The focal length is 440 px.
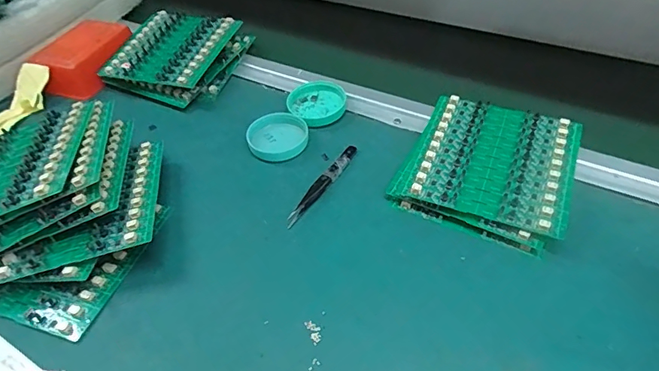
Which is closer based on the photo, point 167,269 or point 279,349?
point 279,349

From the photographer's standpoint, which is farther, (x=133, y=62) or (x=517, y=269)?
(x=133, y=62)

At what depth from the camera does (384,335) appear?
325 mm

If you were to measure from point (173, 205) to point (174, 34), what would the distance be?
285mm

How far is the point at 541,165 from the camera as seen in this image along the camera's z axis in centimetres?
40.2

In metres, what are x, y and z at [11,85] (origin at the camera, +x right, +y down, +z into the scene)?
(-0.408, -0.129, 0.564)

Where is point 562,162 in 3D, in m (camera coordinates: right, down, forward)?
(0.206, -0.021, 0.398)

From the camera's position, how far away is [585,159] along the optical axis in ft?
1.379

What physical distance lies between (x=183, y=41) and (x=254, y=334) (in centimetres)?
40.6

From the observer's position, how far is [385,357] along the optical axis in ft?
1.030

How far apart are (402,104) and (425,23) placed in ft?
0.638

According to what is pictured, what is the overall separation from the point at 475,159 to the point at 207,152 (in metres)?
0.276

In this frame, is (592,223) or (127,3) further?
(127,3)

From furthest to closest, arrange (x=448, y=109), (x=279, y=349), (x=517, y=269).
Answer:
(x=448, y=109)
(x=517, y=269)
(x=279, y=349)

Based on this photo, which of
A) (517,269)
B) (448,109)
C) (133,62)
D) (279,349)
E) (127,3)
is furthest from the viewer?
(127,3)

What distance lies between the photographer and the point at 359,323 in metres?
0.333

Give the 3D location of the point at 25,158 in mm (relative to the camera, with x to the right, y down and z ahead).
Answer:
(-271, -24, 391)

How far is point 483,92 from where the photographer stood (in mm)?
607

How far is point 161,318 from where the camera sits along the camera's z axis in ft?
1.145

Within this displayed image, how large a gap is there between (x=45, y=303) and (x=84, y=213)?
79 millimetres

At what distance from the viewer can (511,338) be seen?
318mm

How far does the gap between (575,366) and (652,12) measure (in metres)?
0.416

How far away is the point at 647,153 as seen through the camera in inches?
18.60
